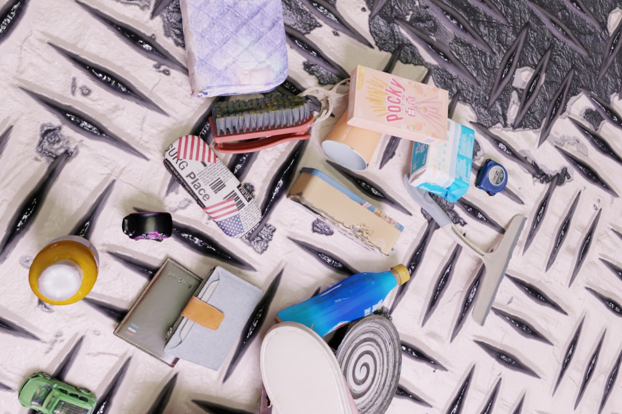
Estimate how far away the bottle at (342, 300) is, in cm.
80.1
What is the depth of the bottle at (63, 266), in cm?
59.5
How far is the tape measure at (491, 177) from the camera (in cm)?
93.2
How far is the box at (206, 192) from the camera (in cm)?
73.6
